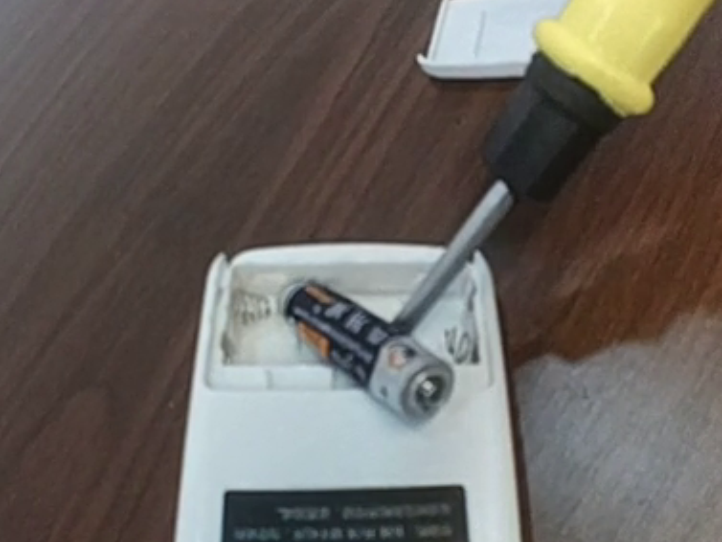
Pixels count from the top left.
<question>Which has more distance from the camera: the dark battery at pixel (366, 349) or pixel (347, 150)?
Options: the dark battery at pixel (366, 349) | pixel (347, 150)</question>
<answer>pixel (347, 150)</answer>
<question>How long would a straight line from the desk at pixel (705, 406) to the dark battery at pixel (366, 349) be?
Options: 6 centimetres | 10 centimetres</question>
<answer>6 centimetres</answer>
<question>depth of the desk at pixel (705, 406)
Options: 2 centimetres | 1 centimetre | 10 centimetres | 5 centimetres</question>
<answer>10 centimetres</answer>
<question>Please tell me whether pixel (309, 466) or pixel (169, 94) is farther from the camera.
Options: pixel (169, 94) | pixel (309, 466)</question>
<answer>pixel (169, 94)</answer>
